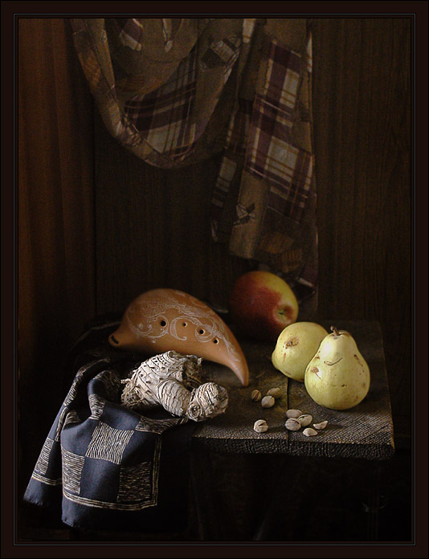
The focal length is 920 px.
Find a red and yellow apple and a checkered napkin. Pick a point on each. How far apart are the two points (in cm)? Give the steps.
Red and yellow apple: pixel (262, 305), depth ≈ 116.4 cm
Checkered napkin: pixel (111, 451), depth ≈ 93.9 cm
Gap across the image ≈ 21.9 cm
Depth gap = 116.4 - 93.9 = 22.5 cm
Distance = sqrt(gap across the image^2 + depth gap^2) = sqrt(21.9^2 + 22.5^2) = 31.4 cm
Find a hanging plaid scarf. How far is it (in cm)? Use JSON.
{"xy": [218, 114], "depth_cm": 125.8}
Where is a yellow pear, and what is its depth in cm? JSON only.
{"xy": [337, 373], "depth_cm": 98.8}
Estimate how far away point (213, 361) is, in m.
1.102
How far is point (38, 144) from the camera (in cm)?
109.2
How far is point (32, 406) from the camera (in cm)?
109.6
